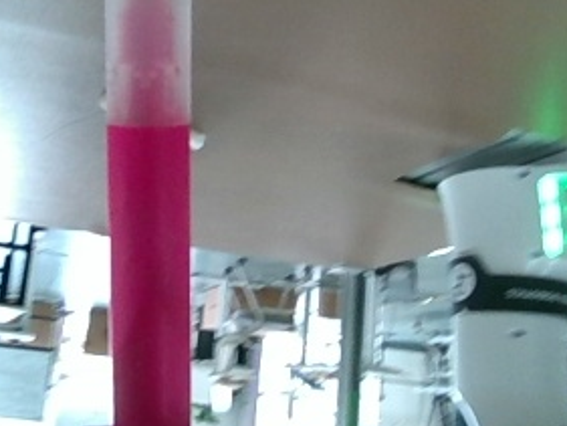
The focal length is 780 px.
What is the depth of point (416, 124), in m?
0.708
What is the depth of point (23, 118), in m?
0.787
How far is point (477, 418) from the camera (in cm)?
73.8
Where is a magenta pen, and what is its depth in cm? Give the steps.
Pixel: (148, 311)
Endpoints: (111, 273), (189, 275)
Size in pixels = √((189 - 111)² + (275 - 273)²) = 78 px
Real size ≈ 1.4 cm
Distance = focal length × real size / size in pixels = 780 × 1.4 / 78 = 14.0 cm
